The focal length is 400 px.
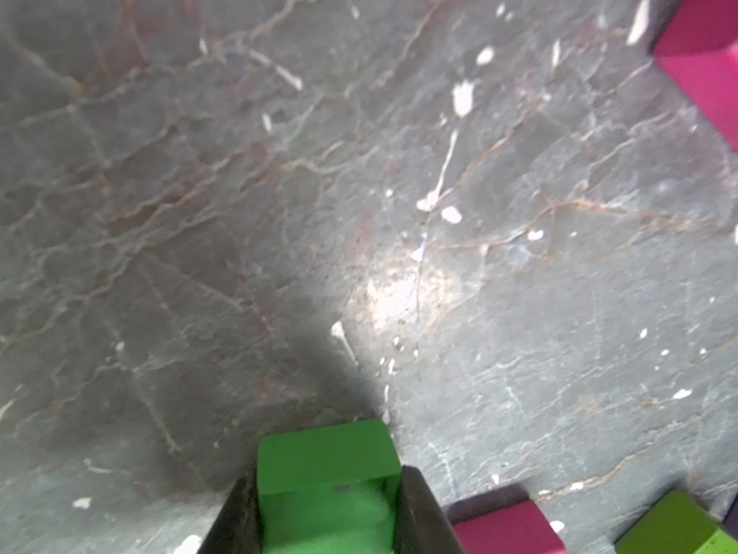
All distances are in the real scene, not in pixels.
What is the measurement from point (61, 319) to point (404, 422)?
0.08m

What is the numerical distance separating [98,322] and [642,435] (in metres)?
0.15

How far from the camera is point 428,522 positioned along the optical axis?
0.251ft

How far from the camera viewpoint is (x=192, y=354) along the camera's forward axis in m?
0.08

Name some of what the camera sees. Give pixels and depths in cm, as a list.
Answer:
- small green block [324,512]: 8.1 cm

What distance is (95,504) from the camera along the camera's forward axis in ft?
0.27

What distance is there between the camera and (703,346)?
0.12 metres

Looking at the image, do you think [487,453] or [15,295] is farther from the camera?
[487,453]

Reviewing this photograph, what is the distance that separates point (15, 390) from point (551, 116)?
0.11 meters

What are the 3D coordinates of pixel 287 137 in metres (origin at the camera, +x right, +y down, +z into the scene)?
(-0.014, -0.023, 0.068)

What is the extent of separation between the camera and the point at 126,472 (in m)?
0.08

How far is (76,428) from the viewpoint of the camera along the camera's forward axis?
7.6 centimetres

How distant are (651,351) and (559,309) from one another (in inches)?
1.45

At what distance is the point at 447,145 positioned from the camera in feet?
0.25

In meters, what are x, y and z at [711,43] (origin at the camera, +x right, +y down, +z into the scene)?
(0.058, -0.038, 0.075)

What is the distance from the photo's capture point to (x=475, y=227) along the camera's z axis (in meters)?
0.09

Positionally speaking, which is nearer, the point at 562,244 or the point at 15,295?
the point at 15,295
